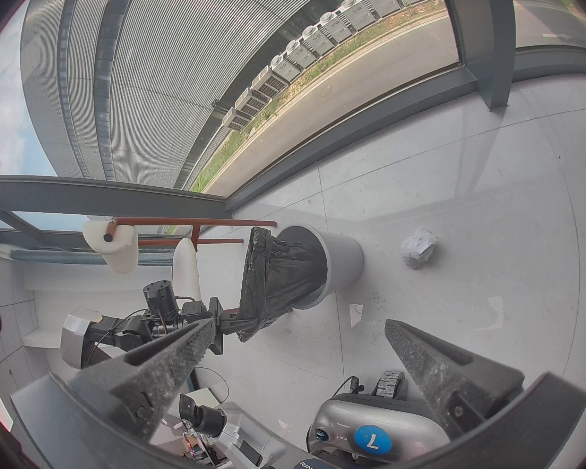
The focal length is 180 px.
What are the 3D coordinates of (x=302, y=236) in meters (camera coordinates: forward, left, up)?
(0.512, -0.027, -0.006)

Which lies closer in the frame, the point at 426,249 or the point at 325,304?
the point at 426,249

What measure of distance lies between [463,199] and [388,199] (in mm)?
222

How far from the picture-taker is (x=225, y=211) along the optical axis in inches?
48.37

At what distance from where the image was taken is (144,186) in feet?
2.827

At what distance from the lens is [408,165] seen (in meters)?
0.467

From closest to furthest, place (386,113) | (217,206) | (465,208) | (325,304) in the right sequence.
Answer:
(465,208), (386,113), (325,304), (217,206)

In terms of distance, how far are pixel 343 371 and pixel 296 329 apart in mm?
278

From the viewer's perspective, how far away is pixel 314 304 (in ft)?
1.361

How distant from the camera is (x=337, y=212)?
653 mm

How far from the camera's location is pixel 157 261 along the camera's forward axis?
258.3 centimetres

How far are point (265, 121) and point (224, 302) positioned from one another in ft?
4.252

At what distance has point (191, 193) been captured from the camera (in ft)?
3.512

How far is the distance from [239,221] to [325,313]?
524 millimetres

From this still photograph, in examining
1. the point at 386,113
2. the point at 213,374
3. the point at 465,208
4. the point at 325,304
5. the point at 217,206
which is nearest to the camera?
the point at 465,208

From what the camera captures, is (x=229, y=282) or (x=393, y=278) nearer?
(x=393, y=278)

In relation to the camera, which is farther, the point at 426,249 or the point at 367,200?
the point at 367,200

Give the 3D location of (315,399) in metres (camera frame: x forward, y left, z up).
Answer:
(0.668, -0.100, -0.791)

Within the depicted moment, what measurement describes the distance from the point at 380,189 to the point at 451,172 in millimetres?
224

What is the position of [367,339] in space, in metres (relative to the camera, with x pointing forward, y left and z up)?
(0.537, -0.254, -0.363)

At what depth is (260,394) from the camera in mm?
984

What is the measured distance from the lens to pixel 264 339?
0.953 metres

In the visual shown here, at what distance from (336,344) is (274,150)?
2.847 feet
